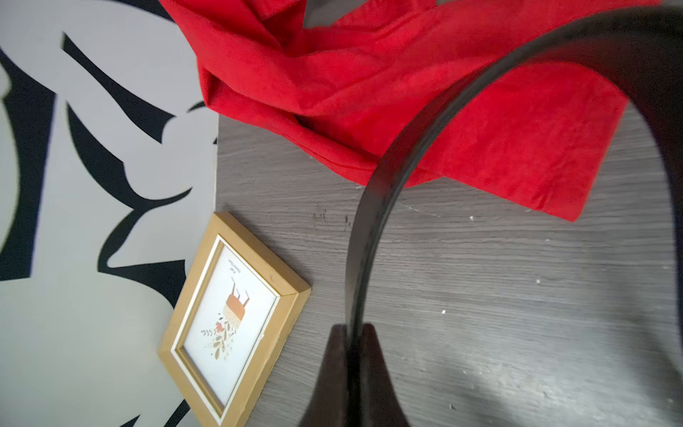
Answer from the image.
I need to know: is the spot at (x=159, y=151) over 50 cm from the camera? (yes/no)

no

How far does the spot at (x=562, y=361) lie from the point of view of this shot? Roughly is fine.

16 cm

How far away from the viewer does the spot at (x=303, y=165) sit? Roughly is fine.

25 cm

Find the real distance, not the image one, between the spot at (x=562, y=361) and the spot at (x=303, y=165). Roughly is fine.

25 cm

